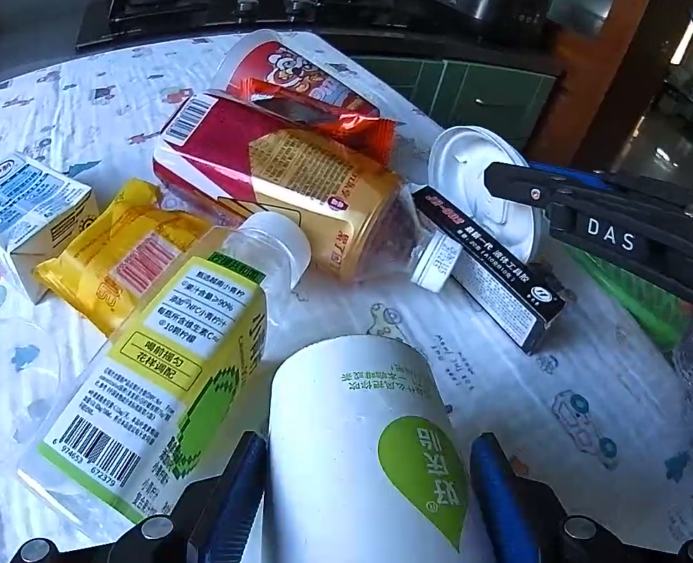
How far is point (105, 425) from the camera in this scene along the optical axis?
120mm

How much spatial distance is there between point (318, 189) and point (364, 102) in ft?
0.441

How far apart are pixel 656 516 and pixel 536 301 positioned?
0.146 m

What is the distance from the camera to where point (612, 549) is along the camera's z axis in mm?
58

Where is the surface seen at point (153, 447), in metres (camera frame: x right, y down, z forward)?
(-0.061, 0.050, 0.122)

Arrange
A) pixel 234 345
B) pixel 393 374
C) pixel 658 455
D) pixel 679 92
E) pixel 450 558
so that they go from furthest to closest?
pixel 679 92 → pixel 658 455 → pixel 234 345 → pixel 393 374 → pixel 450 558

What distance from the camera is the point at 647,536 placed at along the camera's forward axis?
16.6 cm

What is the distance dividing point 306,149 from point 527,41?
1.033m

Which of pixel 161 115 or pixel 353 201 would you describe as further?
pixel 161 115

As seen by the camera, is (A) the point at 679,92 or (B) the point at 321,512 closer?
(B) the point at 321,512

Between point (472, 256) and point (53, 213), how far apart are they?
0.767 feet

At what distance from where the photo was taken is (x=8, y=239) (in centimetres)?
18.6

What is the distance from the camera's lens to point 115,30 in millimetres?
616

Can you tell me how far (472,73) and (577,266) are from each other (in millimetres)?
753

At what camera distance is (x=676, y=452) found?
0.674 ft

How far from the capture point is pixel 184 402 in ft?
0.441

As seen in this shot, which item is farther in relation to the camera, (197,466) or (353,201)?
(353,201)

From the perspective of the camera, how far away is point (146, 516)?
0.118 m

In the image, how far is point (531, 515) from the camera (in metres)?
0.073

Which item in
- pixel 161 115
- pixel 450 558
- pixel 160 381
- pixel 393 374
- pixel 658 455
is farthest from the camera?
pixel 161 115

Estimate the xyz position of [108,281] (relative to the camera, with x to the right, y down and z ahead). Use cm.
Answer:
(-11.5, -0.2, 19.0)

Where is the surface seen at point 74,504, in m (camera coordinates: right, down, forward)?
(-0.086, 0.065, 0.104)

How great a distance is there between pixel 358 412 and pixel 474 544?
0.042 metres
